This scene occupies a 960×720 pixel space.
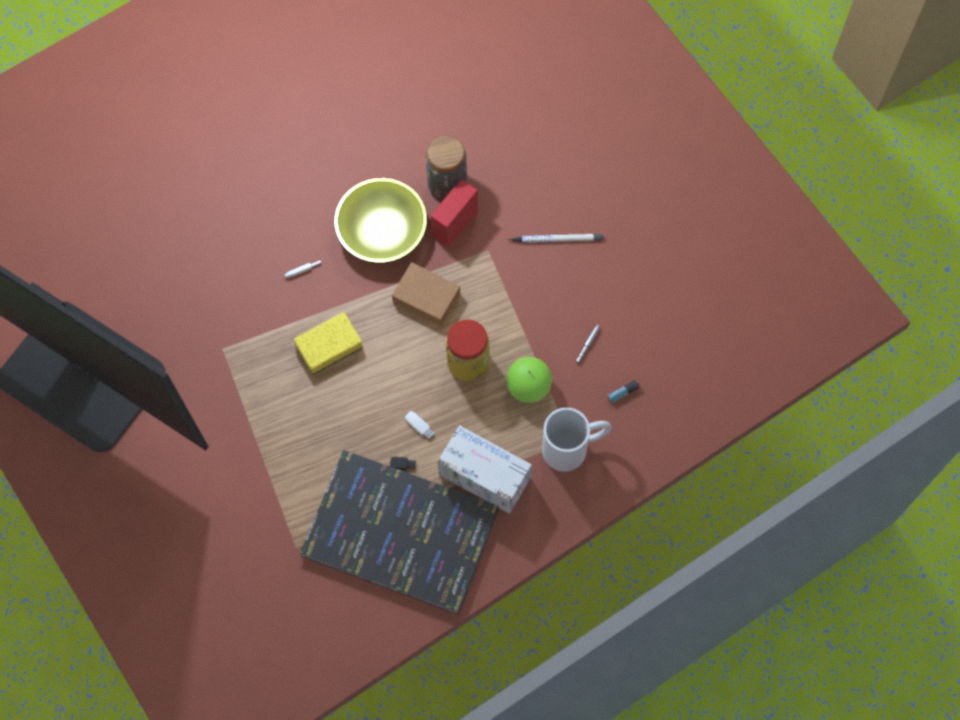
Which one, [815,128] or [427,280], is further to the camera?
[815,128]

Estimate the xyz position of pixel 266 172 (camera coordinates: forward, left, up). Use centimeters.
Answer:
(263.7, 34.2, 30.1)

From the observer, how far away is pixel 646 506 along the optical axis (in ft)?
10.270

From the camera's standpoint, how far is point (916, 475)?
8.461 feet

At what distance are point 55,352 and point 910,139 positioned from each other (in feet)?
5.972

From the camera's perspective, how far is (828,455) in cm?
316.1

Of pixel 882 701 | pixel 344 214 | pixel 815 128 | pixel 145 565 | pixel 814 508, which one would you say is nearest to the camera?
pixel 814 508

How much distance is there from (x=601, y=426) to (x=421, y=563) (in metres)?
0.330

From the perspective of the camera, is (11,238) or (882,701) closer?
(11,238)

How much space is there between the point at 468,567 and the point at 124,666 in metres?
0.515

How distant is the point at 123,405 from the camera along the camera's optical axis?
98.22 inches

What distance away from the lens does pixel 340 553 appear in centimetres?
240.6

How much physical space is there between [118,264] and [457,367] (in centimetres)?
57.2

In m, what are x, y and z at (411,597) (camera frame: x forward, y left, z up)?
(2.399, 0.100, -0.346)

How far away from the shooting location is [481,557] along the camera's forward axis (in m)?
2.419

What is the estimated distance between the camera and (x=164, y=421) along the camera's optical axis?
7.813ft

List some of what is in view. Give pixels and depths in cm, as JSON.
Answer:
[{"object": "box", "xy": [484, 469], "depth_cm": 239.1}, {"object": "monitor", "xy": [83, 371], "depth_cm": 250.9}]

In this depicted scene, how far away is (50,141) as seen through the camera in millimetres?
2661
